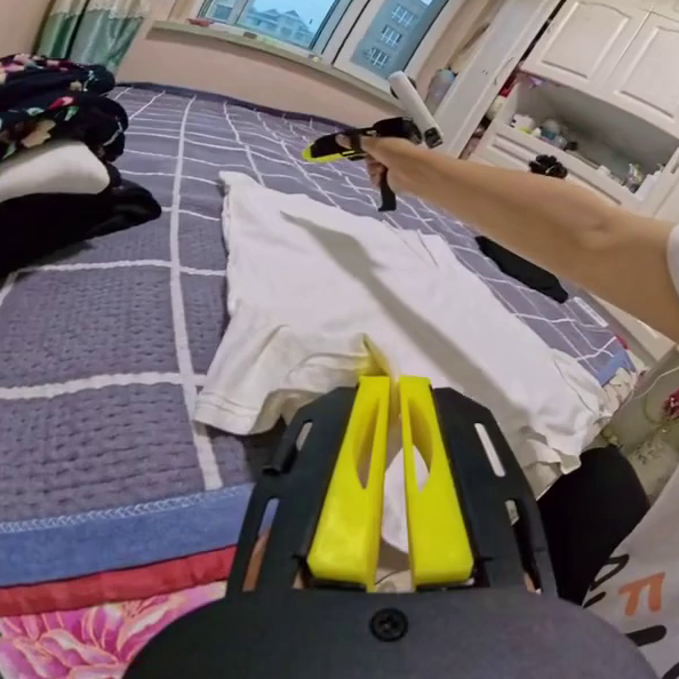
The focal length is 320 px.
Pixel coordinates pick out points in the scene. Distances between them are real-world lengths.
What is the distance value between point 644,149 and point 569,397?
6.845 ft

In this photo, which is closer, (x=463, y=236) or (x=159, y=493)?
(x=159, y=493)

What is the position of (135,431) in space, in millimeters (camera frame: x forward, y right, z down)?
(235, -173, 70)

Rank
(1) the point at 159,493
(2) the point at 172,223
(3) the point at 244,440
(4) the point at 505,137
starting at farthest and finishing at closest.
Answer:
(4) the point at 505,137 → (2) the point at 172,223 → (3) the point at 244,440 → (1) the point at 159,493

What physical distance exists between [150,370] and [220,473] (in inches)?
4.94

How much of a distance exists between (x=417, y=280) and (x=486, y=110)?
209.0 centimetres

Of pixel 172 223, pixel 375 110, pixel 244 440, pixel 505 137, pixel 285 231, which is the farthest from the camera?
pixel 375 110

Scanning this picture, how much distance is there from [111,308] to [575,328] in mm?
1489

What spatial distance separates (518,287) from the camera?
3.845ft

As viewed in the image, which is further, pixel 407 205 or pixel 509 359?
pixel 407 205

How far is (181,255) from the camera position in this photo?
1.505 feet

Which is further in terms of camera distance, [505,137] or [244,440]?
[505,137]

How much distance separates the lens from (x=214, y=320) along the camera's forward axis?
1.242ft

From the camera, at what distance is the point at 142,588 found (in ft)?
0.513

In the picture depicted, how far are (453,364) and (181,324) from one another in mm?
417

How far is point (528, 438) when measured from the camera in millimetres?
455

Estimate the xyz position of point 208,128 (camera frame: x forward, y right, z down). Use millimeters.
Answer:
(1219, -606, -931)

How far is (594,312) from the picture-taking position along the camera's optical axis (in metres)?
1.367

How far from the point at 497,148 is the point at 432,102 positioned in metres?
0.855

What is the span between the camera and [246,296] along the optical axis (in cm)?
43.7

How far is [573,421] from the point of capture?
1.771ft

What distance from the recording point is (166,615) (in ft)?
0.494

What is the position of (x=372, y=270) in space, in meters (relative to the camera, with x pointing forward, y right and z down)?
(0.685, 0.068, -0.150)
